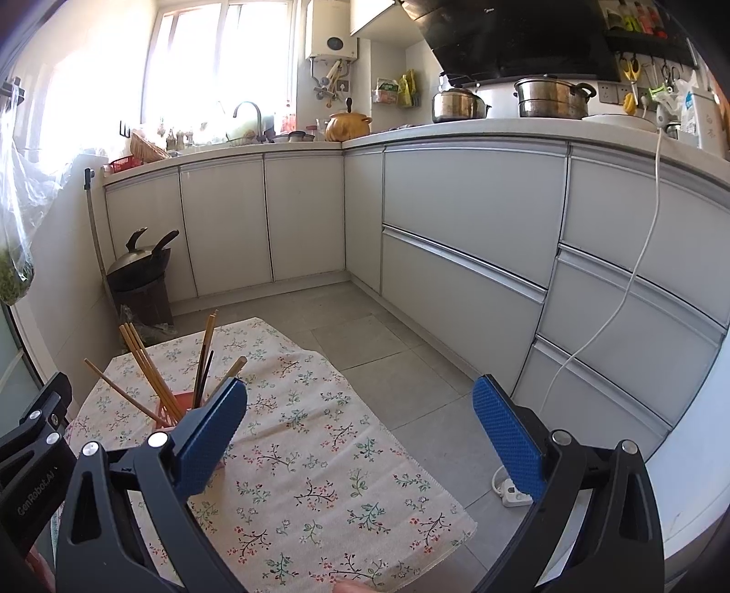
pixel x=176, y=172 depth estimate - 96.0 centimeters
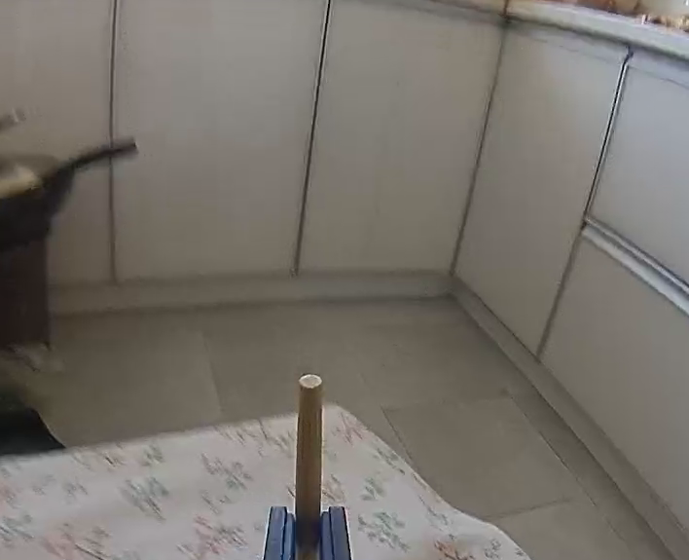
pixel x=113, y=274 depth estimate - 121.4 centimeters
